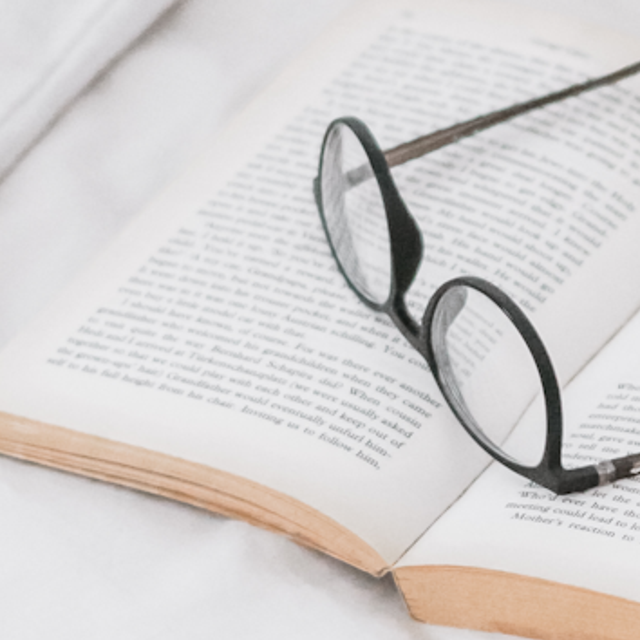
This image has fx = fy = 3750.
The eyeglass lens seen at (357, 214) is how far from the camera in mm?
Answer:
approx. 798 millimetres
Say the depth of the open book seen at (639, 357). Report lengths in mm.
Answer:
approx. 762 millimetres
What's the camera's distance to the eyeglasses seen at (499, 328) in mm?
Answer:
approx. 764 millimetres
Estimate the distance between the camera and the spot at (593, 91). Report lengths in mm.
Answer:
approx. 827 millimetres
